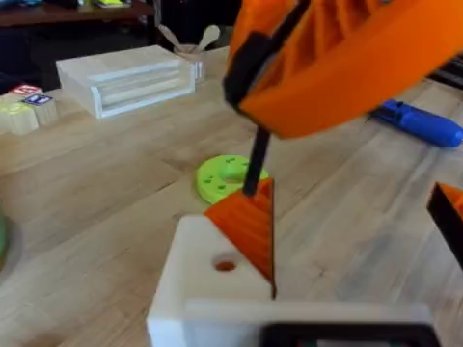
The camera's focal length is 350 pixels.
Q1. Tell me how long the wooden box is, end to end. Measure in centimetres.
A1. 21.0cm

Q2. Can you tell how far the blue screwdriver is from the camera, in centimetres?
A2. 59.9cm

